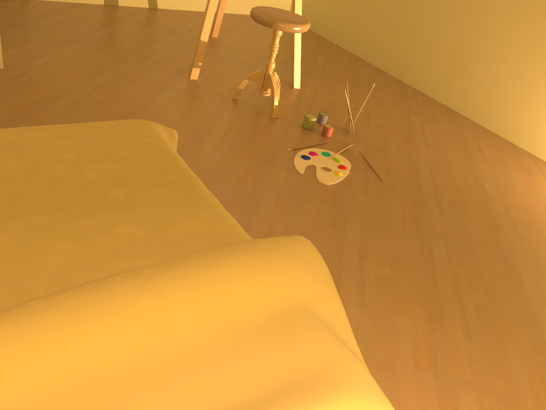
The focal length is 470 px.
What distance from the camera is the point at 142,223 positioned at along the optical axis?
1.12 metres

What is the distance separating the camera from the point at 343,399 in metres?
0.81

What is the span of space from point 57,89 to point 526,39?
300 cm

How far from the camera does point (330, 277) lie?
1.13 m

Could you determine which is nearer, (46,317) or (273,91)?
(46,317)

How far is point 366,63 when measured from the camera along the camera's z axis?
170 inches

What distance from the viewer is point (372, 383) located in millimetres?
895

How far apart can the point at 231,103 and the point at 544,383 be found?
214 centimetres

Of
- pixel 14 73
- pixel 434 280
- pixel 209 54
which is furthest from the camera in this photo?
pixel 209 54

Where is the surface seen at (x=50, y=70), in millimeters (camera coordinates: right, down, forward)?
(-1280, -771, 2718)

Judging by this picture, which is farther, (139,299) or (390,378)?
(390,378)

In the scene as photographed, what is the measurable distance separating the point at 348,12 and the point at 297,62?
1527 mm

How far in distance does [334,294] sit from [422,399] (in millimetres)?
559

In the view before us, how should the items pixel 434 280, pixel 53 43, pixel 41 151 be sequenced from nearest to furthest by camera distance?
pixel 41 151 < pixel 434 280 < pixel 53 43

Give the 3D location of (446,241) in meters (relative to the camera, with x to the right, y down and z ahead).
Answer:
(0.79, 0.16, 2.14)

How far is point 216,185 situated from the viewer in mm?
2108

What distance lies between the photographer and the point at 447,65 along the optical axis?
3728 millimetres

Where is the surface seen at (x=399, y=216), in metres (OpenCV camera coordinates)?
(0.60, 0.05, 2.23)

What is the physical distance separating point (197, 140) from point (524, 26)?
2.41 metres

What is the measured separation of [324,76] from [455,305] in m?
2.41

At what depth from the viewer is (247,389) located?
0.82m

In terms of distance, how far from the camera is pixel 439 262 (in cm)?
199
